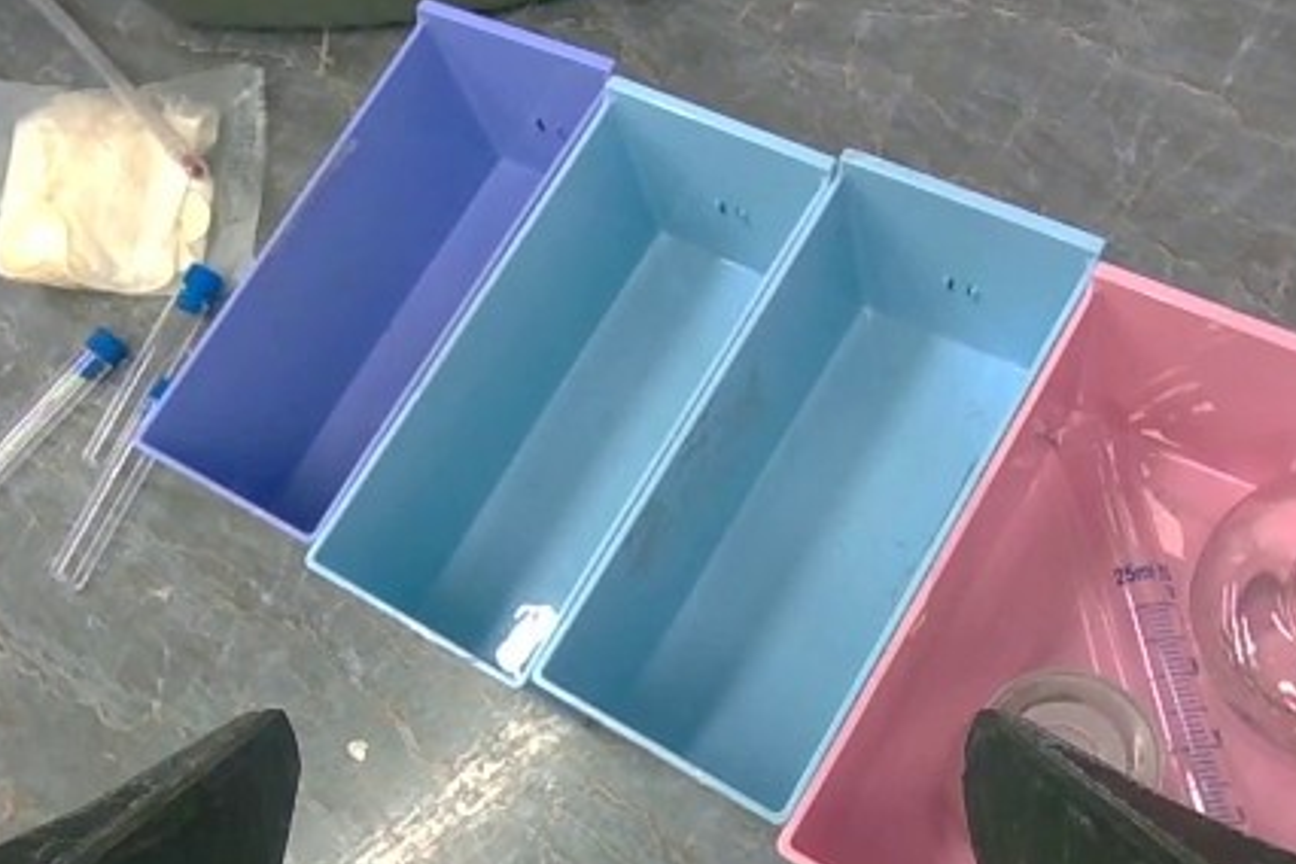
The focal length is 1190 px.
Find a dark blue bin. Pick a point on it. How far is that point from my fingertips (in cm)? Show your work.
Where the fingertips would meet: at (626, 750), depth ≈ 14.9 cm
Dark blue bin: at (409, 214), depth ≈ 40.7 cm
Forward = object depth - fingertip depth = 40.7 - 14.9 = 25.8 cm
Right of the fingertips ≈ -7.8 cm
Down from the fingertips ≈ -14.7 cm
Distance = sqrt(forward^2 + right^2 + down^2) = sqrt(25.8^2 + (-7.8)^2 + (-14.7)^2) = 30.7 cm
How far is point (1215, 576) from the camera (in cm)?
29.4
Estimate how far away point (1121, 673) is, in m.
0.332
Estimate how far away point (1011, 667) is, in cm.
34.1
